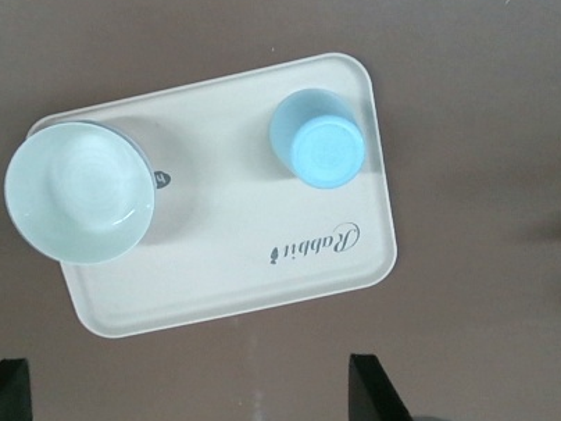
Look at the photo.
Does the direction the gripper faces take it within 5 centimetres of the light blue cup at column 315, row 136? (yes/no)
Answer: no
How far in front of the tool tip does the light blue cup at column 315, row 136 sit along the gripper's pointing direction, ignoring sideways offset? (in cm) Roughly is fine. Leave out the unit.
Answer: 24
Could you work out how far sideways the hand has to go to line up with the white bowl-like cup at column 78, row 188? (in cm) Roughly is fine. Leave out the unit. Positive means left.
Answer: 12
Compared with the jaws, is the tray at column 242, row 239 on the left or the right?
Answer: right
Gripper vs the white bowl-like cup at column 78, row 188 in the camera picture: move up or move down to point straight at it?
Answer: up
Would a 50 centimetres advance of the TCP along its approach vector fall short of the white bowl-like cup at column 78, row 188? (yes/no)
Answer: no
